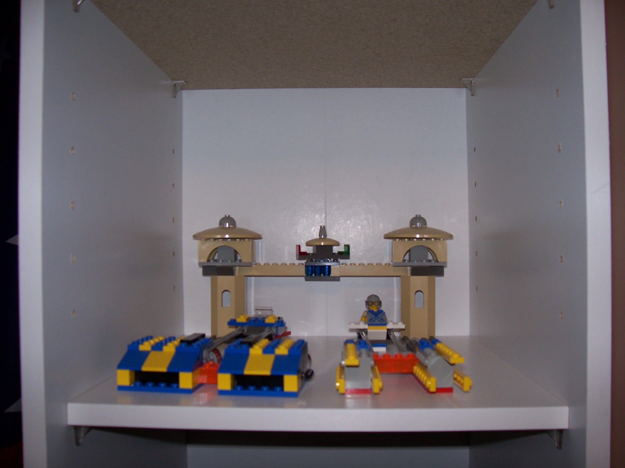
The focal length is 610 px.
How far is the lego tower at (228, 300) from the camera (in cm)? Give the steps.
Edges: (228, 215), (217, 336)
True size ≈ 11.2 cm
Apparent size = √((228 - 217)² + (336 - 215)²) = 121 px
Distance = focal length × true size / apparent size = 610 × 11.2 / 121 = 56.5 cm
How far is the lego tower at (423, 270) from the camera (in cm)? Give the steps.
Edges: (411, 219), (434, 335)
True size ≈ 10.9 cm
Apparent size = √((434 - 411)² + (335 - 219)²) = 118 px
Distance = focal length × true size / apparent size = 610 × 10.9 / 118 = 56.3 cm
